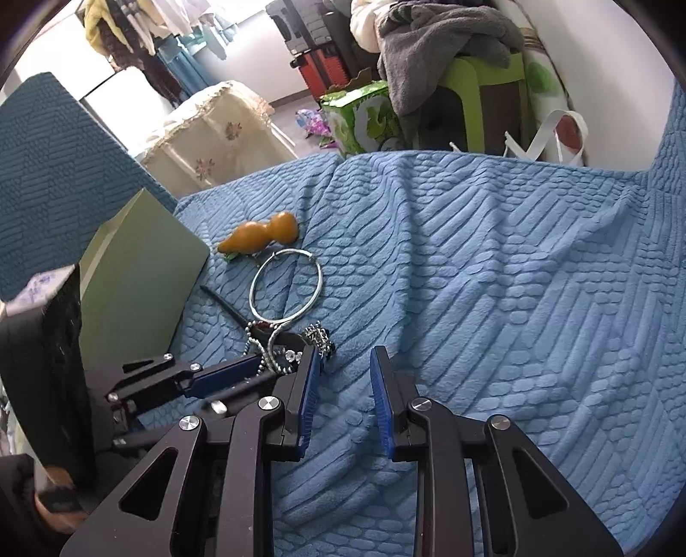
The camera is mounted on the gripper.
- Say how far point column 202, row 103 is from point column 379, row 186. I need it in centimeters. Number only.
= 60.6
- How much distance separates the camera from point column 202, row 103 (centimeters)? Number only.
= 48.6
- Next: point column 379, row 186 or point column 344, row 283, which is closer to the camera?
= point column 344, row 283
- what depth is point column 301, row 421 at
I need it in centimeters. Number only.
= 7.3
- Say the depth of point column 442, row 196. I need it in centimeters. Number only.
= 19.4
